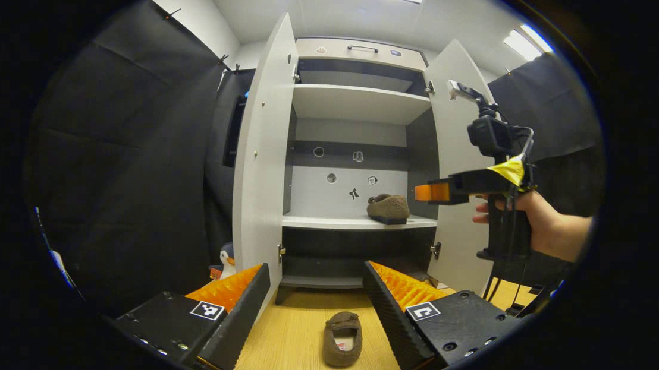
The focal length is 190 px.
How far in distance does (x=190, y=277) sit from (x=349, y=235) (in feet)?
2.660

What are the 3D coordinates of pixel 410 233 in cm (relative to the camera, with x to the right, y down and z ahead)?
(30.9, 20.9, 66.2)

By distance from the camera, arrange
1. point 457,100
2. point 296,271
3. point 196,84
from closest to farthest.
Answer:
point 457,100 → point 296,271 → point 196,84

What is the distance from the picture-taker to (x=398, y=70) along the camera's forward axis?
57.2 cm

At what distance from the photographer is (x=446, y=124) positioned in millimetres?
456

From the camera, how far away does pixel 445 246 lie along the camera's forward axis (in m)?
0.420

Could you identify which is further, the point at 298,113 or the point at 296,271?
the point at 298,113

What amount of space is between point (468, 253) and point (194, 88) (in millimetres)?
1291

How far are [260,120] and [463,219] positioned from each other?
489 mm

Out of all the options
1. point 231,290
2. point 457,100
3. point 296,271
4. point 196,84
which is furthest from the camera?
point 196,84

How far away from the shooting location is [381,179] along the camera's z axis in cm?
74.5

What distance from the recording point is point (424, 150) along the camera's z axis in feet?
2.050

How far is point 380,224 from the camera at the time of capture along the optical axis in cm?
47.0

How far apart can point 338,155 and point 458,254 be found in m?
0.572

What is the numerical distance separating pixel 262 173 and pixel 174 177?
640 millimetres

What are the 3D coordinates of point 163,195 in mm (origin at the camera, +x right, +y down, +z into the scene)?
(-685, 52, 564)

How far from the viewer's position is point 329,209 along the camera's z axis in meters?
0.740

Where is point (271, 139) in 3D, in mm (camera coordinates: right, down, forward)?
(-115, -103, 355)

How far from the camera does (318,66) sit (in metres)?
0.594

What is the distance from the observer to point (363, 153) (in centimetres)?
74.1

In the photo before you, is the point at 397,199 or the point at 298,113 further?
the point at 298,113

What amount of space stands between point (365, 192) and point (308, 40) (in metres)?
0.740
